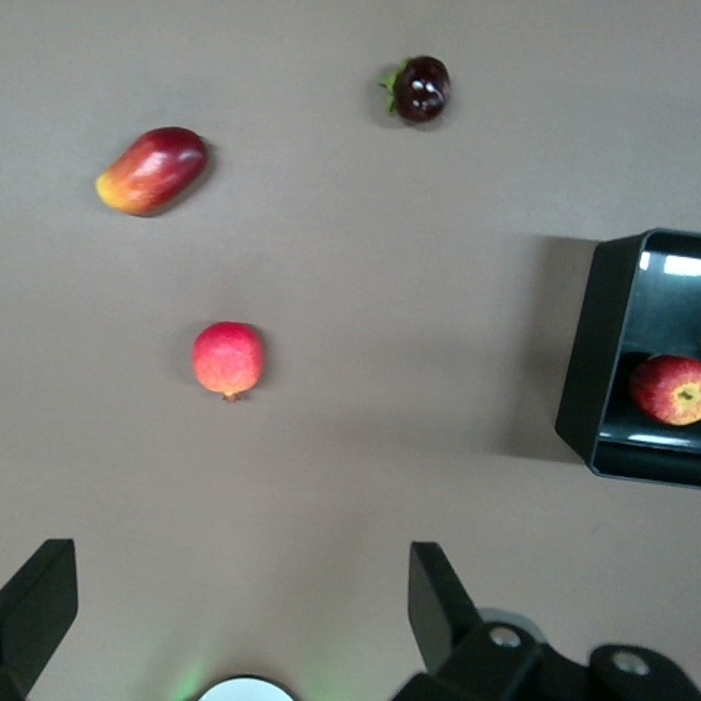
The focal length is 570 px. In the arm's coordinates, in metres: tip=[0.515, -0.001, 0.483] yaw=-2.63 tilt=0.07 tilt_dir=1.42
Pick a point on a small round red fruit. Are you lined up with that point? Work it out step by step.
Small round red fruit: at (230, 346)
Going straight down, the gripper lands at: (288, 349)
Offset right in the image ~ -0.059 m
Offset up in the image ~ 0.012 m
Image right, in the arm's axes = (cos(yaw), sin(yaw)) = (cos(-2.63), sin(-2.63)) = (-0.872, -0.490)
Image up, in the arm's axes = (-sin(yaw), cos(yaw)) = (0.490, -0.872)
Move = offset right * image right + offset up * image up = -0.059 * (-0.872, -0.490) + 0.012 * (0.490, -0.872) = (0.057, 0.018) m
Goal = tip + move = (0.515, -0.001) + (0.057, 0.018) = (0.572, 0.017) m
Distance to move = sqrt(0.057**2 + 0.018**2) = 0.060 m
Lined up (within 0.02 m)? 0.060 >= 0.02, so no
